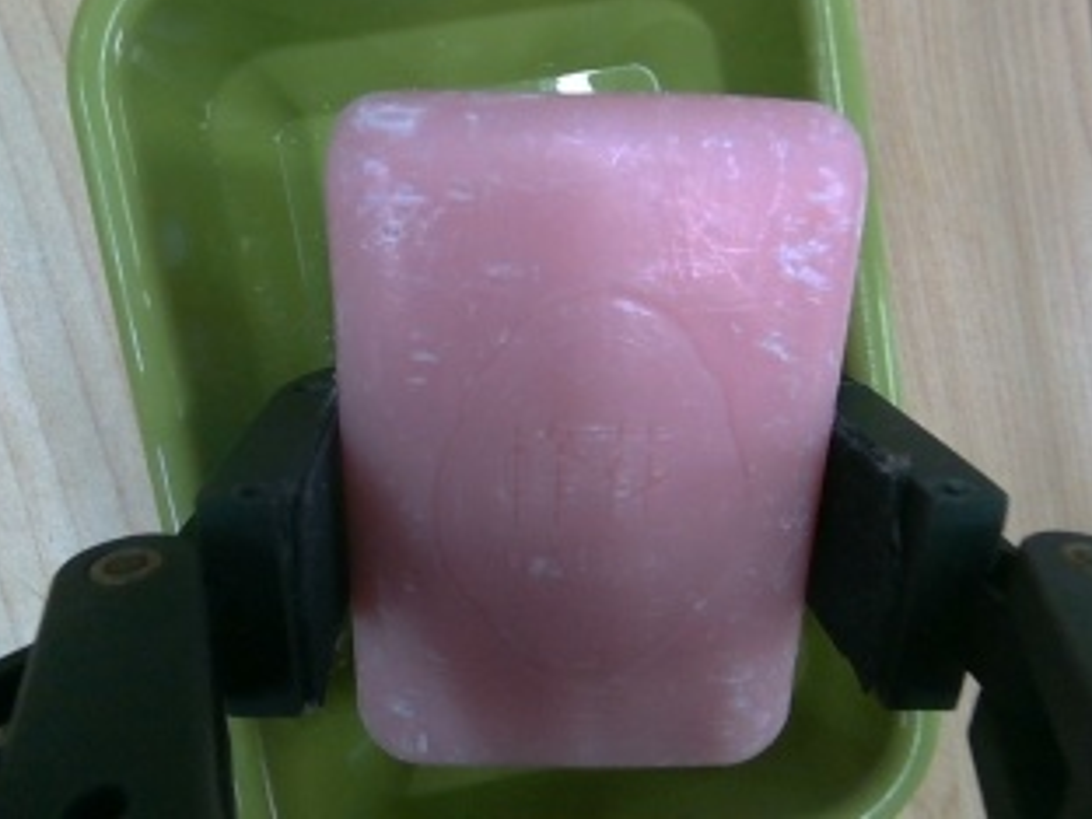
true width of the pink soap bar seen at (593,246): 0.043 meters.
